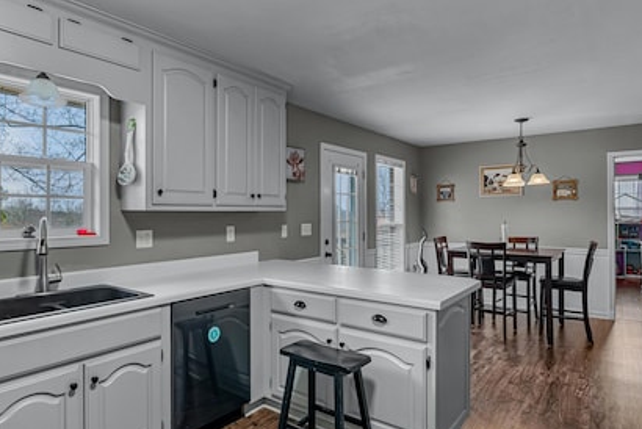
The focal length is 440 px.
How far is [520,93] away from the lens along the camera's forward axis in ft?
12.9

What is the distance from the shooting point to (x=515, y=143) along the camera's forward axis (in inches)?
239

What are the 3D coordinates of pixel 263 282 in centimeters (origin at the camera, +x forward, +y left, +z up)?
(264, 36, -41)

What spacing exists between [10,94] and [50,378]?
144 centimetres

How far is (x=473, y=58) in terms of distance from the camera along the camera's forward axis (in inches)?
120

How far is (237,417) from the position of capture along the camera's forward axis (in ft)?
8.50

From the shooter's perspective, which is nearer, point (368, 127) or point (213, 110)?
point (213, 110)

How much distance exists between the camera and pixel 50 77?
6.94ft

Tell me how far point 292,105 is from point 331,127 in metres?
0.69

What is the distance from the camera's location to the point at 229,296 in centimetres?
243

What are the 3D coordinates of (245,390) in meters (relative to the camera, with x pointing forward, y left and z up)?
(2.55, 0.45, -1.03)

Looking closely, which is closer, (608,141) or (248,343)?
(248,343)

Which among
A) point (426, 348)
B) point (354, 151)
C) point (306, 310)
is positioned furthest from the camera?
point (354, 151)

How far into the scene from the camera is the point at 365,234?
5.23 meters

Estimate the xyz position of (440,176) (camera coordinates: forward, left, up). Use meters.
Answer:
(6.65, -1.75, 0.58)

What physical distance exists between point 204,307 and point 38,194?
1.08 m

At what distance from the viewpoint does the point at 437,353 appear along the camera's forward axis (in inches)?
82.9

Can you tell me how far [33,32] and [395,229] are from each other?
4969 millimetres

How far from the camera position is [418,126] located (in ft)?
17.2

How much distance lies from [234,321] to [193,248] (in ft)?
2.59

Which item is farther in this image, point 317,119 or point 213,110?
point 317,119

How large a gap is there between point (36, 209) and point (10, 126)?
45 centimetres

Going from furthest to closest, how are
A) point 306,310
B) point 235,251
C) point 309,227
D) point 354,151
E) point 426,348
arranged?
1. point 354,151
2. point 309,227
3. point 235,251
4. point 306,310
5. point 426,348
